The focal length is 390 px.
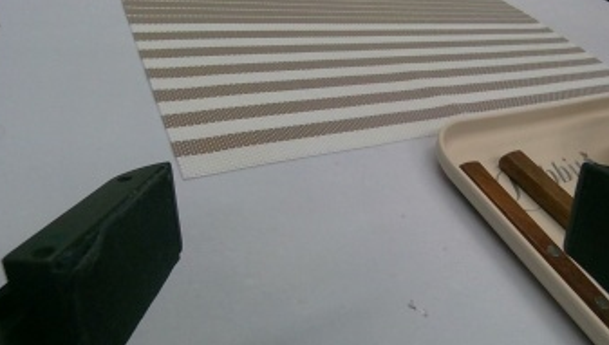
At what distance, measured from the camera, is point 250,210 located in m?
0.179

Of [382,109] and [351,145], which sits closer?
[351,145]

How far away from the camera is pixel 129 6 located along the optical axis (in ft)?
0.961

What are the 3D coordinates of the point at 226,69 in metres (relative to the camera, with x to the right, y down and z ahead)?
(-0.050, -0.066, 0.256)

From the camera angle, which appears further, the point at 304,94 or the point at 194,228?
the point at 304,94

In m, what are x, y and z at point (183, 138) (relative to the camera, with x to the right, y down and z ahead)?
(-0.061, -0.018, 0.204)

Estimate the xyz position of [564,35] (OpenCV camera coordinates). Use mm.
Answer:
(311, -164, 444)

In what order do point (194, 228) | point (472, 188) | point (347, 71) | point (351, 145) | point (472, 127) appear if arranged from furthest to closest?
point (347, 71) → point (472, 127) → point (351, 145) → point (472, 188) → point (194, 228)

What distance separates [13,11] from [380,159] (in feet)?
0.822

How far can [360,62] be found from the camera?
0.974 ft

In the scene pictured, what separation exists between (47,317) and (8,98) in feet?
0.620

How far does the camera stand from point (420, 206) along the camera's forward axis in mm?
200

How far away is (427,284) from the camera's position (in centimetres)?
16.7

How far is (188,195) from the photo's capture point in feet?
0.588

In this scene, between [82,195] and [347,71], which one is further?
[347,71]

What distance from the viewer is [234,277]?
15.5 cm

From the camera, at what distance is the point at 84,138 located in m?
0.192

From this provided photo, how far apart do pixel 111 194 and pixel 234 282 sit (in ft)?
0.283

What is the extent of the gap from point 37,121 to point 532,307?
24.4 centimetres

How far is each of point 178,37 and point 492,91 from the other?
0.241m

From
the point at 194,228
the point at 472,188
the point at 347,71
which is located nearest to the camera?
the point at 194,228

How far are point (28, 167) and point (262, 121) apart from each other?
0.361ft

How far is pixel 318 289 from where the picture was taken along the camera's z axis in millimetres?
157
